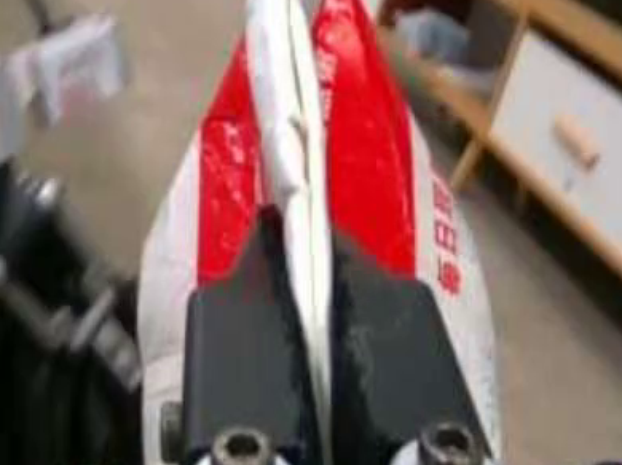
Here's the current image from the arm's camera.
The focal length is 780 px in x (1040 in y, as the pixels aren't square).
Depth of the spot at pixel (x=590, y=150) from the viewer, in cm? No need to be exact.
The spot at pixel (x=590, y=150) sits about 156 cm away.

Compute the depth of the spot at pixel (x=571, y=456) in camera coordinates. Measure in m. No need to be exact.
It's 1.22 m away.

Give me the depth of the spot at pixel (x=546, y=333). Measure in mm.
The depth is 1516 mm.

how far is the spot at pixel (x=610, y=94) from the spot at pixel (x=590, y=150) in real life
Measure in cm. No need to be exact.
Around 8 cm.

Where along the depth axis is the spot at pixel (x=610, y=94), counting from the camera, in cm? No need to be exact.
Around 155 cm.

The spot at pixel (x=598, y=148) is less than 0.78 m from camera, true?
no

